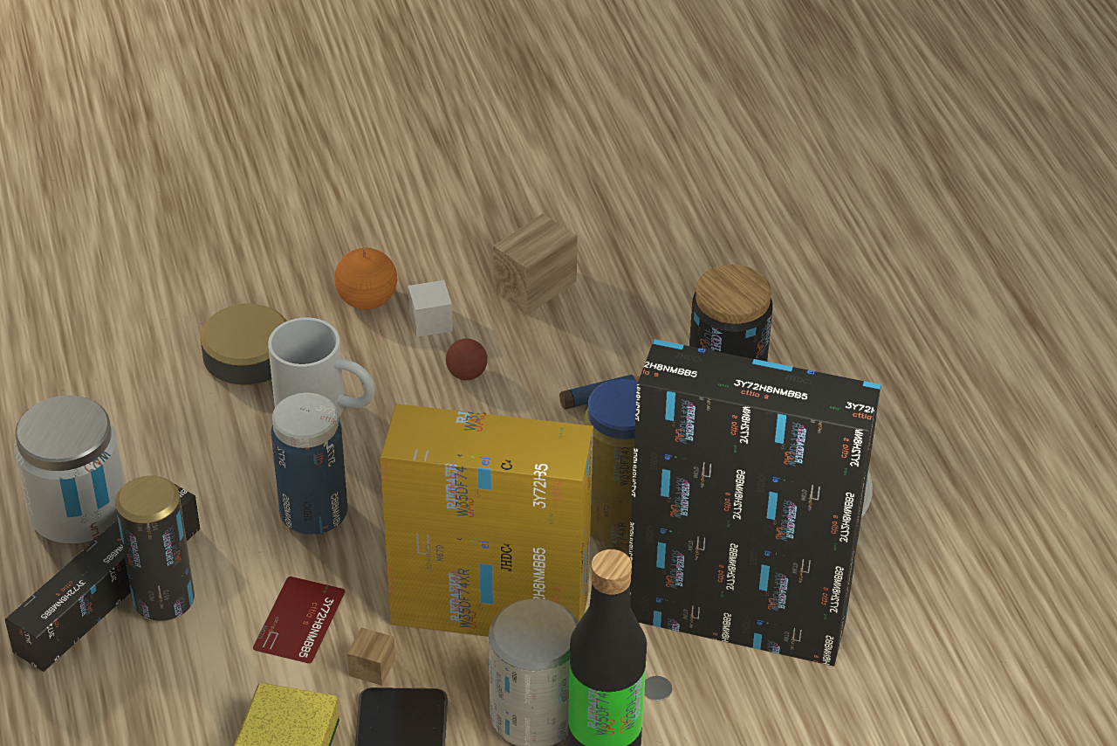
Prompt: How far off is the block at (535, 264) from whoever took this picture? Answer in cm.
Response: Approximately 224 centimeters.

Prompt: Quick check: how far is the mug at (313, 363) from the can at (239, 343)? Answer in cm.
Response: Approximately 12 centimeters.

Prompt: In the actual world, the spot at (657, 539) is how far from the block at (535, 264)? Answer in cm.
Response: Approximately 42 centimeters.

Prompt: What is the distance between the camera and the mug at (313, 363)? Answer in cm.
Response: Approximately 211 centimeters.

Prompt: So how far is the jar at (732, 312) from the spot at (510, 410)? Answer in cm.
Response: Approximately 23 centimeters.

